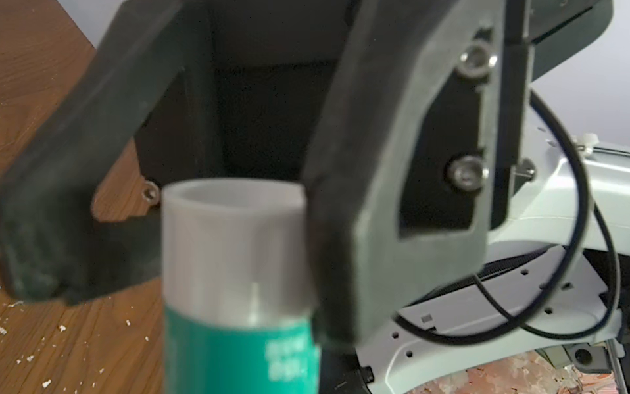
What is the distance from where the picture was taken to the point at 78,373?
309mm

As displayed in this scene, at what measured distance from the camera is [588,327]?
15.35 inches

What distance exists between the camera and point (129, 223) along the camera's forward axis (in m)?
0.097

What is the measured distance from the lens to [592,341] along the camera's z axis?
40.9 centimetres

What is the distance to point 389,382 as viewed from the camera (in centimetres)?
41.0

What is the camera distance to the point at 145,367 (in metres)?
0.374

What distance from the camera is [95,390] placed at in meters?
0.316

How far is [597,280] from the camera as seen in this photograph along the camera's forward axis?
1.269ft
